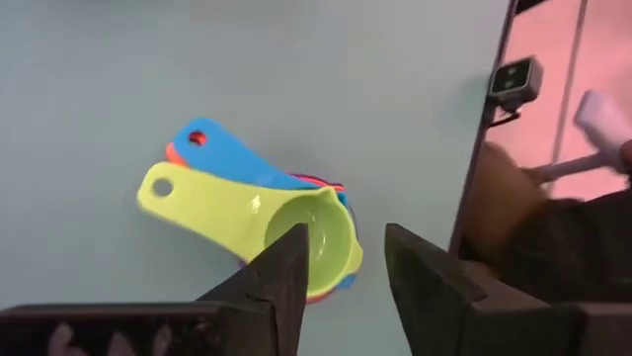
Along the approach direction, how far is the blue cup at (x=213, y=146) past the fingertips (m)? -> 0.081 m.
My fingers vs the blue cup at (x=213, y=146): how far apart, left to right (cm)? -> I'd say 7.0 cm left.
